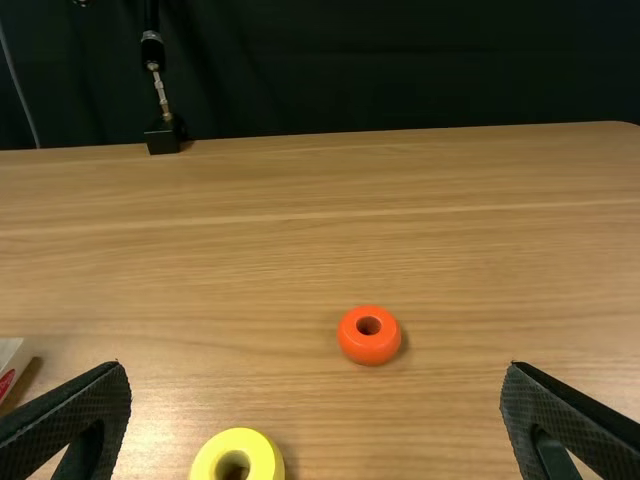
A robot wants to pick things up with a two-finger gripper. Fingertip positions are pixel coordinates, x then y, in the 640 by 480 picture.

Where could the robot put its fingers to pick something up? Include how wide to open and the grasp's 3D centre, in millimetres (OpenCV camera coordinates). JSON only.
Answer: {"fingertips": [[323, 338], [414, 346]], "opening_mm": 64, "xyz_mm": [39, 71, 273]}

